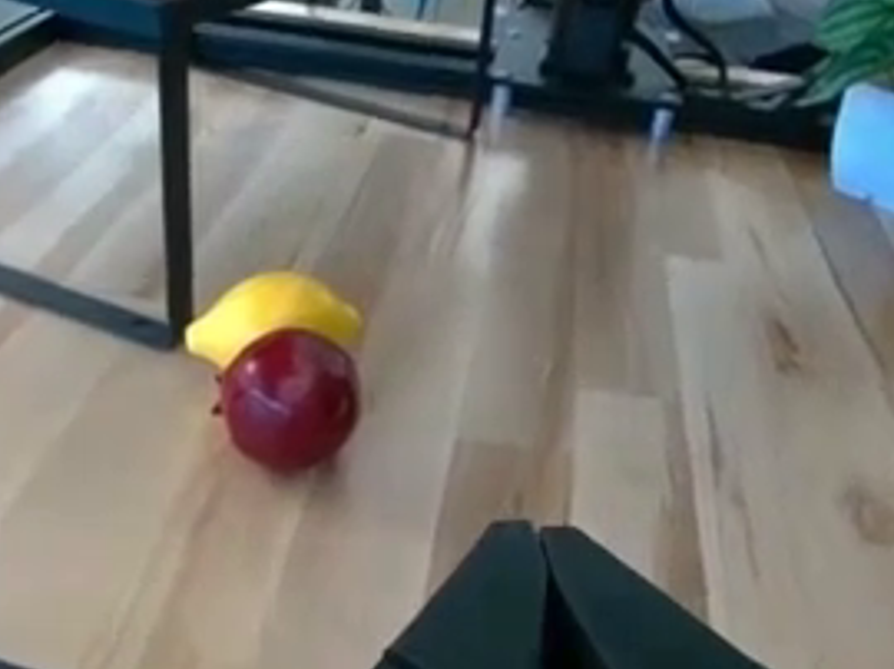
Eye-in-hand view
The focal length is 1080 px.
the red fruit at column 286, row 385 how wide 4.7 cm.
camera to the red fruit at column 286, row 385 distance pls 35.5 cm.
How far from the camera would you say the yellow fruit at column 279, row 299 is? 40.1 cm.
